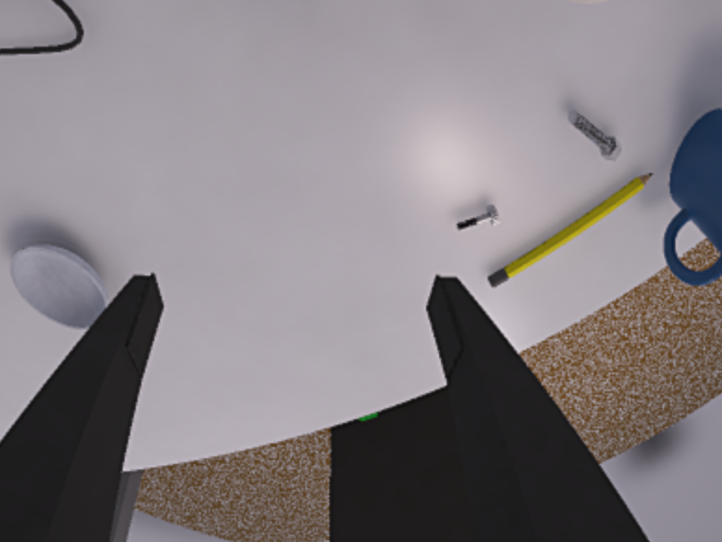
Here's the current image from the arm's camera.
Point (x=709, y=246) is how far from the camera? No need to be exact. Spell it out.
One hundred fifty-seven centimetres.
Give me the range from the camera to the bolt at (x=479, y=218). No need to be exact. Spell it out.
Twenty-five centimetres.
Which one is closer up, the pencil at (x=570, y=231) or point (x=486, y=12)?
Point (x=486, y=12).
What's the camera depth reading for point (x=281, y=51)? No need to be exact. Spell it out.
Eighteen centimetres.
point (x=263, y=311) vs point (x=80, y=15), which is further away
Point (x=263, y=311).
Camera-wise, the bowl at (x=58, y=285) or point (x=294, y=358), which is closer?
The bowl at (x=58, y=285).
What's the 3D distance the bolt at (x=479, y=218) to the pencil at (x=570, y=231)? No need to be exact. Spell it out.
Seven centimetres.
